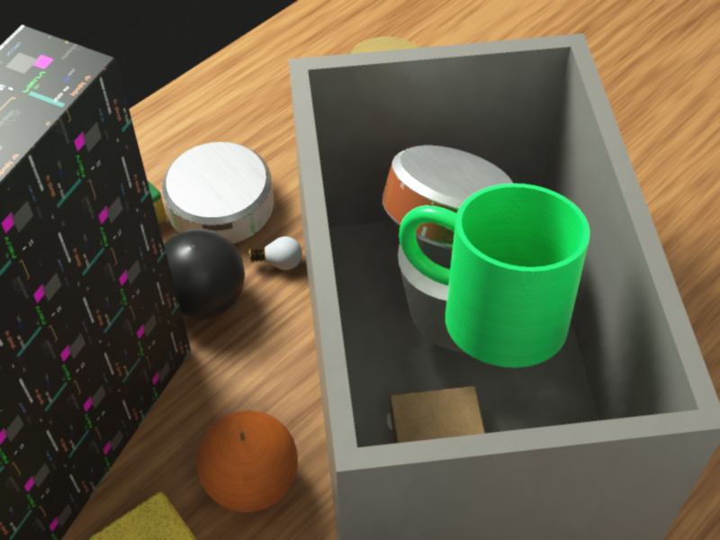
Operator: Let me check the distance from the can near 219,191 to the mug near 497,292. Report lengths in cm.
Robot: The mug near 497,292 lies at a distance from the can near 219,191 of about 30.5 centimeters.
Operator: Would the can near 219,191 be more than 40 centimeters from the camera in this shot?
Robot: Yes.
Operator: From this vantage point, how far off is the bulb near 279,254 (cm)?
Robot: The estimated depth of the bulb near 279,254 from the camera is 78.5 centimeters.
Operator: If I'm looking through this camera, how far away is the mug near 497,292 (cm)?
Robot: Seen from the camera, the mug near 497,292 lies at a depth of 57.2 centimeters.
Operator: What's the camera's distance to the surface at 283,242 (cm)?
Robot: The surface at 283,242 sits 78.7 centimeters from the camera.
